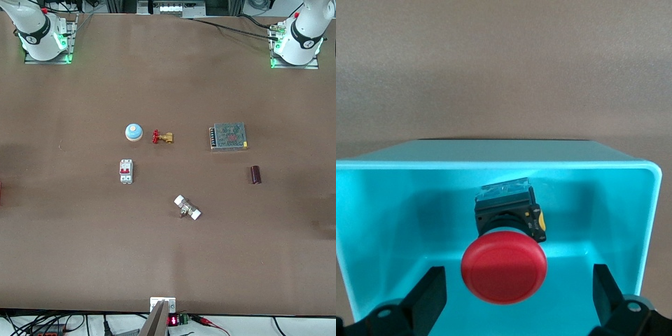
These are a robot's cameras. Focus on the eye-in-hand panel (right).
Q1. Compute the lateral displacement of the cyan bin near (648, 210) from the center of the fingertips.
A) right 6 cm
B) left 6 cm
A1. A)

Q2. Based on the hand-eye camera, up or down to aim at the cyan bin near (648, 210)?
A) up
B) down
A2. A)

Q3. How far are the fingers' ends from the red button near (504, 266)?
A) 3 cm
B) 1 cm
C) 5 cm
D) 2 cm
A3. C)

